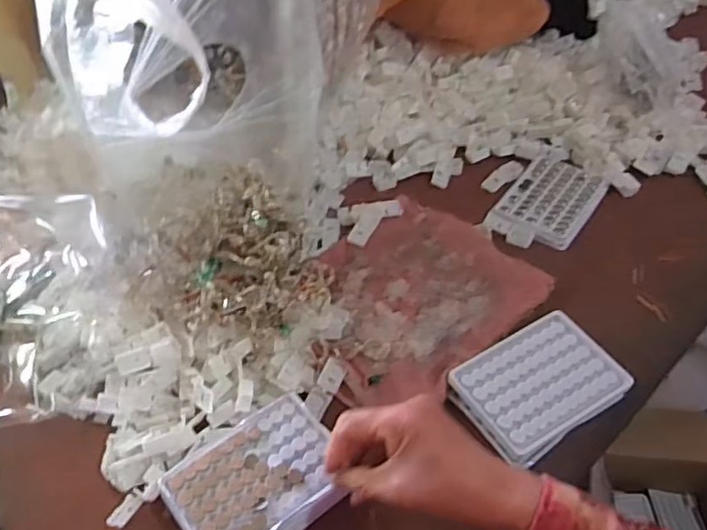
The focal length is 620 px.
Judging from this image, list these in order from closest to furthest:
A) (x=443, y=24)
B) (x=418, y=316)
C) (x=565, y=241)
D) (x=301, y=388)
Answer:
1. (x=301, y=388)
2. (x=418, y=316)
3. (x=565, y=241)
4. (x=443, y=24)

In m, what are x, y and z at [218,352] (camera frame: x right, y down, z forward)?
(-0.119, 0.079, 0.535)

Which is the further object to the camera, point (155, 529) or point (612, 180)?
point (612, 180)

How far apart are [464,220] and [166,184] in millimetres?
323

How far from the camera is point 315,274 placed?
597mm

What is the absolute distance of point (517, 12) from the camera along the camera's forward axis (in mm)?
755

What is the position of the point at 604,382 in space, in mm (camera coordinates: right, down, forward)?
(215, 103, 527)

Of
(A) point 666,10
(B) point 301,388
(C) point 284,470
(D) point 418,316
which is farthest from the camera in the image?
(A) point 666,10

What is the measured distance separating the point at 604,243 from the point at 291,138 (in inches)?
13.50

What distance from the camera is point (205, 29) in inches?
22.51

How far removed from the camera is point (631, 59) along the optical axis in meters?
0.72

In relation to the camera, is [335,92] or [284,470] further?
[335,92]

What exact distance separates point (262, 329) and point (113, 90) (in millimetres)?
252

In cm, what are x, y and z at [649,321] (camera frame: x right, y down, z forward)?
(29.1, 5.8, 60.9)

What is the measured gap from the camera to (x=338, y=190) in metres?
0.73

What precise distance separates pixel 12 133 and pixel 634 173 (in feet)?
2.35

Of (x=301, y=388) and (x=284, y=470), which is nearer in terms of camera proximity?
(x=284, y=470)

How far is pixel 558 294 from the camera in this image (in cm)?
64.8

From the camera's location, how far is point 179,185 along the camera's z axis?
2.174ft

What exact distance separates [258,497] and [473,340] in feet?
0.79

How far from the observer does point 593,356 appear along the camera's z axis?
0.54 meters

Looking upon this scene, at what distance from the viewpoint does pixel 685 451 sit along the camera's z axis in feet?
3.62

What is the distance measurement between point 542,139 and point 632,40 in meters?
0.14
